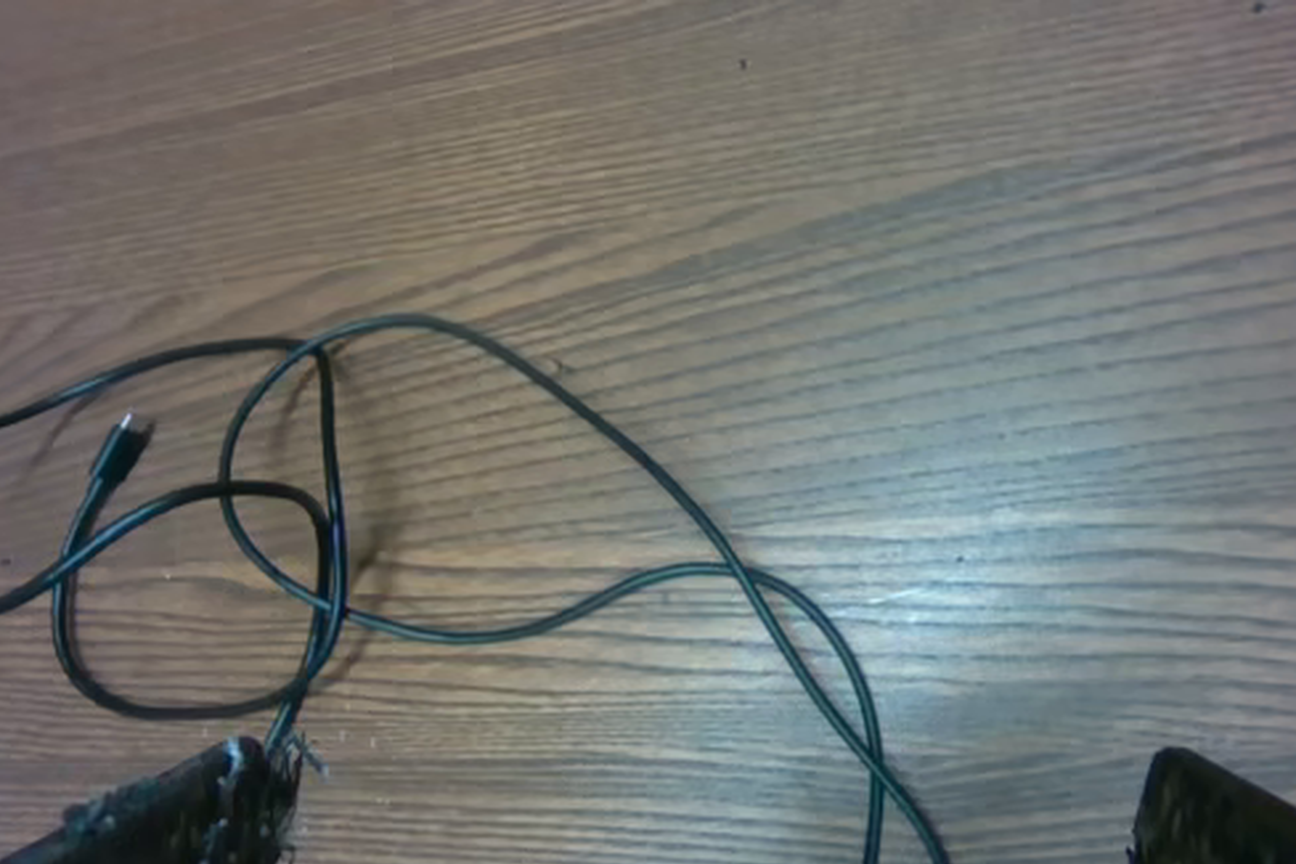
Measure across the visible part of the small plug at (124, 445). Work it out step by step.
Physical span ~ 3.0 cm
Edges: (105, 481), (141, 416)
Span in the image = sqrt((141 - 105)**2 + (481 - 416)**2) = 74 px
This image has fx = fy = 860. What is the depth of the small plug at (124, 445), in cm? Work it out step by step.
Distance from the camera = focal length * physical span / span in the image = 860 * 3.0 / 74 = 34.9 cm
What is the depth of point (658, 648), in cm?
28.5
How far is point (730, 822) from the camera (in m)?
0.267
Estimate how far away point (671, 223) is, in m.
0.321
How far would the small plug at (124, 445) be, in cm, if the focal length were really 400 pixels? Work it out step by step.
Distance from the camera = focal length * physical span / span in the image = 400 * 3.0 / 74 = 16.2 cm
